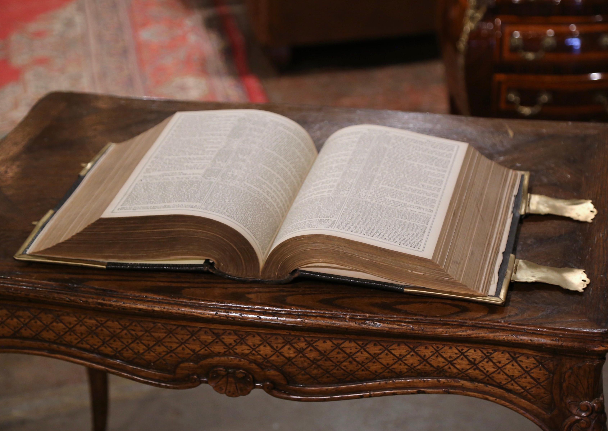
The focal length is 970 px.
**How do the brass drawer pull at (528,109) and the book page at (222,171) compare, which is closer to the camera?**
The book page is in front.

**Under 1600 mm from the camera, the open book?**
yes

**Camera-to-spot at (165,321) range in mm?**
Roughly 1022 mm from the viewpoint.

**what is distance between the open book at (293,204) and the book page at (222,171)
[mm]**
Looks like 88 mm.

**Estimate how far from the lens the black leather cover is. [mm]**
The black leather cover sits about 1001 mm away.

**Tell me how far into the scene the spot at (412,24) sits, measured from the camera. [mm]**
2646 mm, roughly.

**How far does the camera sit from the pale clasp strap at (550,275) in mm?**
Roughly 992 mm.

